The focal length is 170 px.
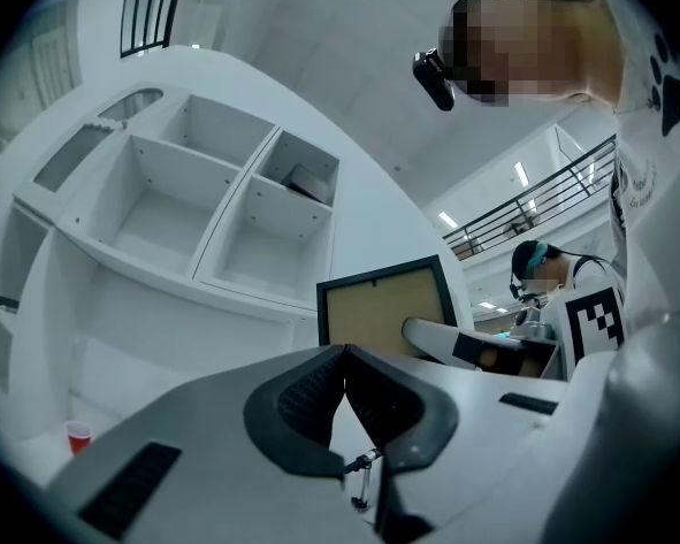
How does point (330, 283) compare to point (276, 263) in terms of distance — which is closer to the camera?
point (330, 283)

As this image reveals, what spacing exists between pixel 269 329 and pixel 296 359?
20.34 inches

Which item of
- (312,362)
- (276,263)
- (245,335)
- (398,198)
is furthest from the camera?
(398,198)

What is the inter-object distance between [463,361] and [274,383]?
13.2 cm

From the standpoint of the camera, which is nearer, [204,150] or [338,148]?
[204,150]

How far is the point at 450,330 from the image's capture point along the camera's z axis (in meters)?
0.126

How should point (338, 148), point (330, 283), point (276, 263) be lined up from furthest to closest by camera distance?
point (338, 148) → point (276, 263) → point (330, 283)

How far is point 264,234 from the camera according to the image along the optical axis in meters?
0.609

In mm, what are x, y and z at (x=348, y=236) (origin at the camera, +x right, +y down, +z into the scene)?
(41, -184, 881)

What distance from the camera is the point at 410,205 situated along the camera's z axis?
1499 mm

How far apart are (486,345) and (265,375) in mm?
147

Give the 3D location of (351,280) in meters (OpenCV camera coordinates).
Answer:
(0.014, 0.010, 0.207)

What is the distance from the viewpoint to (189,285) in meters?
0.265

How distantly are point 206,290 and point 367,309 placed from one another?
0.968ft

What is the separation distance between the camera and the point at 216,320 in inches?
18.04

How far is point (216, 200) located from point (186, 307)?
13.65 inches

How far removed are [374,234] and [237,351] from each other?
0.892 meters

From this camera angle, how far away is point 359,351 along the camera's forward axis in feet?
0.325

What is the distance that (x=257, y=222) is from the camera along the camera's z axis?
572 mm

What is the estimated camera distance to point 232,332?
1.557ft

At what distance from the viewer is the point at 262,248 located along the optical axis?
1.946 ft

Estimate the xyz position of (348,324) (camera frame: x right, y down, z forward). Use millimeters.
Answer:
(9, 61, 196)

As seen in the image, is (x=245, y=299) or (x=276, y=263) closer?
(x=245, y=299)
